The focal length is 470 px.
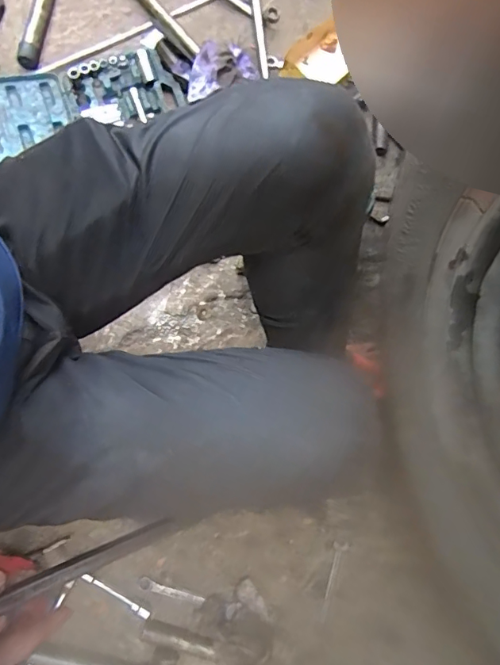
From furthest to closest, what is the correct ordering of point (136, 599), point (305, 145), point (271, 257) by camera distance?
point (136, 599), point (271, 257), point (305, 145)

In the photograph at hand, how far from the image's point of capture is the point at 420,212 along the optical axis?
22.53 inches

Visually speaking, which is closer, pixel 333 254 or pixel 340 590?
pixel 333 254

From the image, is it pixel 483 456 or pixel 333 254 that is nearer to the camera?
pixel 333 254

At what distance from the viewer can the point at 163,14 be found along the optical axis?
0.856m

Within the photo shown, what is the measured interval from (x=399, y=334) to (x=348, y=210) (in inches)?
10.57

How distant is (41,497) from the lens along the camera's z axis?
1.241 feet

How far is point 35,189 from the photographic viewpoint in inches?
15.91

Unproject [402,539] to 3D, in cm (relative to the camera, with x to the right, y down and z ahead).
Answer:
(24.3, 33.6, 78.3)

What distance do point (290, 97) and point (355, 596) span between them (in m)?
0.732

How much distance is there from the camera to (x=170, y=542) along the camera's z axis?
0.746 meters

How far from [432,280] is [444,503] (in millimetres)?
271

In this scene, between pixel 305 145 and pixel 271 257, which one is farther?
pixel 271 257

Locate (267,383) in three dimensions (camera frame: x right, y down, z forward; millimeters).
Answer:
(13, 44, 405)

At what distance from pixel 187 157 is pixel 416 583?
29.09 inches

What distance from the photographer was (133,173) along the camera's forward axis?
39.4 cm

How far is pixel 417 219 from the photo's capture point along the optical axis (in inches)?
22.81

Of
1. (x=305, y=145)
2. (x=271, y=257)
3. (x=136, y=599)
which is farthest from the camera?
(x=136, y=599)

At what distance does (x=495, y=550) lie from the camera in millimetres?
527

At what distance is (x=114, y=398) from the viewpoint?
396mm

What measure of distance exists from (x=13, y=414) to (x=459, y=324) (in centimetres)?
50.9

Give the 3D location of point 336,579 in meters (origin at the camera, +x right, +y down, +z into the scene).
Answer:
(0.136, 0.398, 0.764)

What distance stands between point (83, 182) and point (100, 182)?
0.60 inches
